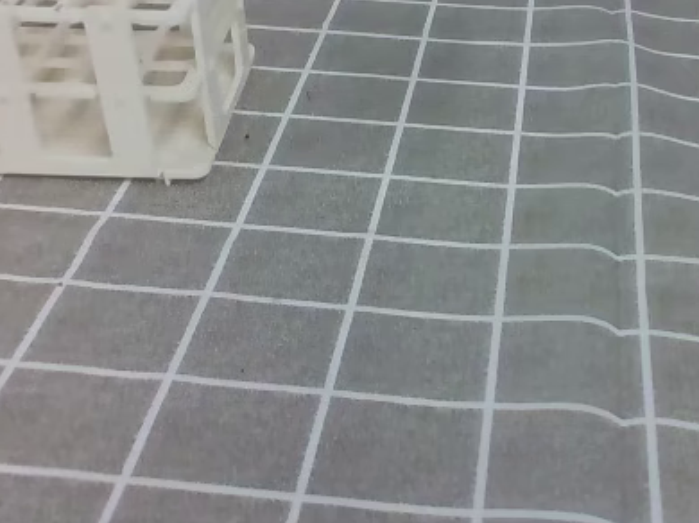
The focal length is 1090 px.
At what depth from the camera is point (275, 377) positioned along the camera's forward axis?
324mm

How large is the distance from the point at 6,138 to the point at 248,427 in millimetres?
151

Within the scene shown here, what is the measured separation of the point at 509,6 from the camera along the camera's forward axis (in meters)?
0.52

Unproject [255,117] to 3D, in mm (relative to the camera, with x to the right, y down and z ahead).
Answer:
(-38, -58, 443)

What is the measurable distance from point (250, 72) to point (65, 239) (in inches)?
5.12

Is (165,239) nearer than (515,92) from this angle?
Yes

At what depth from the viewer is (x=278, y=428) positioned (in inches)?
12.12

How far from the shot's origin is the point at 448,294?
35.1cm

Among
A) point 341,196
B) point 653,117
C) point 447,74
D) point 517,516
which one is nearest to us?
point 517,516

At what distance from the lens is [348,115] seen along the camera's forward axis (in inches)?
17.43

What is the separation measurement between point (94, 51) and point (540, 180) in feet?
0.54

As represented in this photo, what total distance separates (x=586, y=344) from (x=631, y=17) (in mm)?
237

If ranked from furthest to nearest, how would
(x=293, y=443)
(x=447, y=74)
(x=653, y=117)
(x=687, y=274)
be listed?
(x=447, y=74) → (x=653, y=117) → (x=687, y=274) → (x=293, y=443)

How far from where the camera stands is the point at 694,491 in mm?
285

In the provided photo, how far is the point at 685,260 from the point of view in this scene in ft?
1.19

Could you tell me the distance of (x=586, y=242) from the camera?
371 mm

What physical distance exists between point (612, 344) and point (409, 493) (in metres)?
0.09

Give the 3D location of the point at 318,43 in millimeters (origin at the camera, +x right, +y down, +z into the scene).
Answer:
(-14, -99, 493)

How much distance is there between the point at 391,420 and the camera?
30.9 cm

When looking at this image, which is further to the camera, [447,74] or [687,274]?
[447,74]

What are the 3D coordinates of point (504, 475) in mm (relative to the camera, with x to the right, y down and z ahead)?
(42, 57, 291)

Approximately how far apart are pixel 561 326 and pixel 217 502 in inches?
4.70
